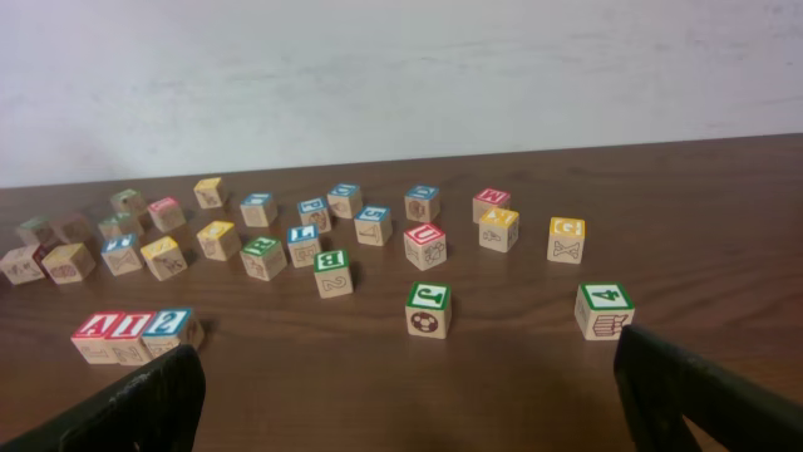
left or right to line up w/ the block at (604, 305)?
right

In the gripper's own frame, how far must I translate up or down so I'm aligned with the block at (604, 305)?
down by 101 mm

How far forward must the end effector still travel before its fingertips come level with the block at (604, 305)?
168 mm

